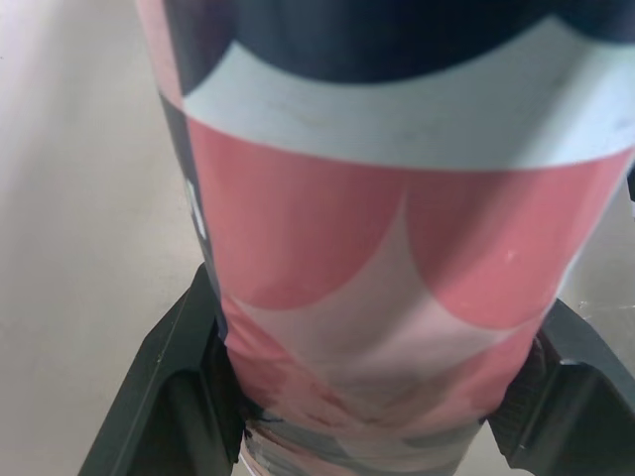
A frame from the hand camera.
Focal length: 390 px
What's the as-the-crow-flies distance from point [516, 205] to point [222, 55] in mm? About 38 mm
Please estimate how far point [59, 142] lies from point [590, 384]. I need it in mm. About 172 mm
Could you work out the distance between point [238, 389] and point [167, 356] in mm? About 14 mm
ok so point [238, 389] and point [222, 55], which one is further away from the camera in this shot Point [238, 389]
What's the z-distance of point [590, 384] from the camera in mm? About 57 mm
